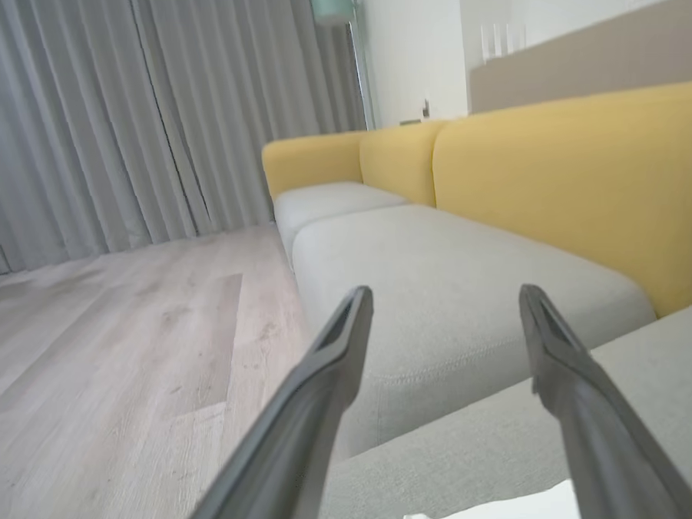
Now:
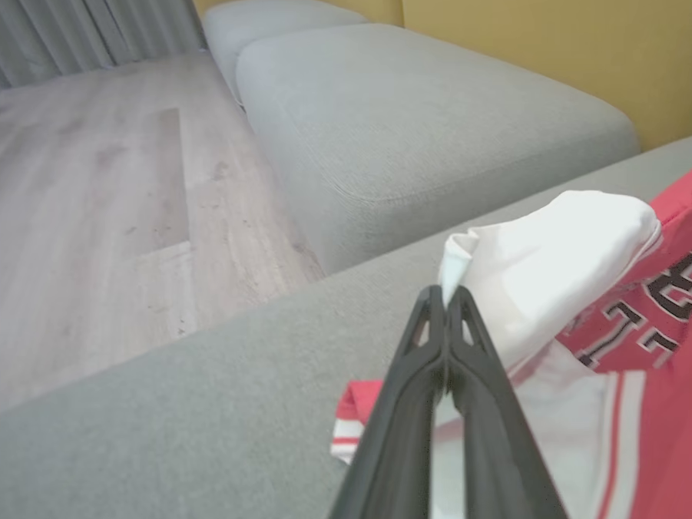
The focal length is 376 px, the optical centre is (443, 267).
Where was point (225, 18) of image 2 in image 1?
[291, 202]
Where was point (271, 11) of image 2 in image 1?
[328, 196]
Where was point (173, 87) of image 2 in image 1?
[241, 255]
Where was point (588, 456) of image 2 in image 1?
out of view
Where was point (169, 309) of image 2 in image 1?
[192, 475]
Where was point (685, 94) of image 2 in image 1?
[687, 261]
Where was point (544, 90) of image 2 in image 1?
[553, 263]
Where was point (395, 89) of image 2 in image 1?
[418, 268]
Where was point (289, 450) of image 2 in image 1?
out of view
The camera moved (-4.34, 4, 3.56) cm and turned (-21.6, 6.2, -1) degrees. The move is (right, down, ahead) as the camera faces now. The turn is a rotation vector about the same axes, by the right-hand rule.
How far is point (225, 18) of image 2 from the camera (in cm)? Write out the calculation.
Same point in image 1: (291, 202)
Lens distortion: too large to triangulate
Depth by eye ~ 154.2 cm
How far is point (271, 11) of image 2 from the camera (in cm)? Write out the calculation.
Same point in image 1: (328, 196)
Lens distortion: too large to triangulate
Depth by eye ~ 154.7 cm
